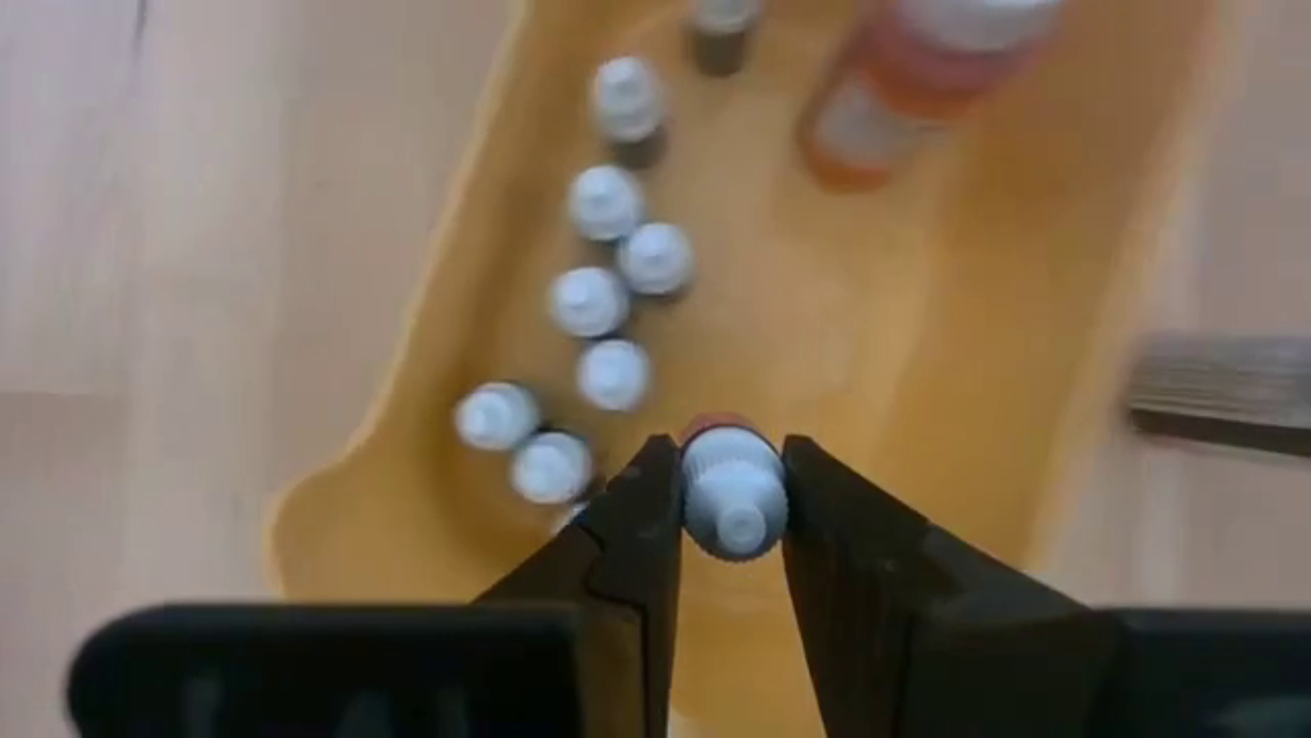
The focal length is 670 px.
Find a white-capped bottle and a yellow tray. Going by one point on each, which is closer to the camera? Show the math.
White-capped bottle: at (498, 413), depth ≈ 16.6 cm
Yellow tray: at (898, 320), depth ≈ 20.2 cm
Depths: 16.6 < 20.2
Closer to the camera: white-capped bottle
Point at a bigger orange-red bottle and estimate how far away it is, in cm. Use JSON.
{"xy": [931, 52], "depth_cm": 12.2}
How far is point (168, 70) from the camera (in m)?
0.21
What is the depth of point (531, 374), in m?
0.20
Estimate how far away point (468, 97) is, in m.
0.21
